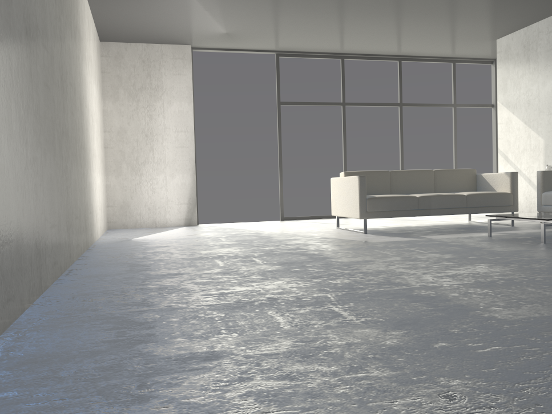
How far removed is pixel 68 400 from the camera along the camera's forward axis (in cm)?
120

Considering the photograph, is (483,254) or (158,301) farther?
(483,254)

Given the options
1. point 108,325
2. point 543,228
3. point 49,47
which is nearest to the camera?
point 108,325

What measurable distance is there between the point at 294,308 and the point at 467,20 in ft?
18.2

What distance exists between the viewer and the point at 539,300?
2.07 m

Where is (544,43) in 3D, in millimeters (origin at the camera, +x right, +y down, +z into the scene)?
(3355, -2041, 6348)

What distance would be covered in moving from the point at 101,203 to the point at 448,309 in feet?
16.0

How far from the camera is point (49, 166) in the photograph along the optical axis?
2.79 metres

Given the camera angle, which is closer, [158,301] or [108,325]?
[108,325]

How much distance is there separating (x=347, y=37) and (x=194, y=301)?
5545 millimetres

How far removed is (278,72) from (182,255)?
4381 millimetres

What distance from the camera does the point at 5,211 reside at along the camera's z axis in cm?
188

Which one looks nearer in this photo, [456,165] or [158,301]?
[158,301]

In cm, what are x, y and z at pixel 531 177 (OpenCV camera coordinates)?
(334, -39, 665)

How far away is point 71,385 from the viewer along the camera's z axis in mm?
1284

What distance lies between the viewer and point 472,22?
251 inches

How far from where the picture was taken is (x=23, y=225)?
7.07 feet

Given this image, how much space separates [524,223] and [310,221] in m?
2.74

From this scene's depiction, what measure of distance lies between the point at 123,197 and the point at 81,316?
16.4 feet

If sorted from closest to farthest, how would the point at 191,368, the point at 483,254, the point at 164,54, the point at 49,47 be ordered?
the point at 191,368, the point at 49,47, the point at 483,254, the point at 164,54

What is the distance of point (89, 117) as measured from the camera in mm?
4979

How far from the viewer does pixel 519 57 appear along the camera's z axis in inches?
267

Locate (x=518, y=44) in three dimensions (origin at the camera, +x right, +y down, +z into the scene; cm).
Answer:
(324, -217, 678)
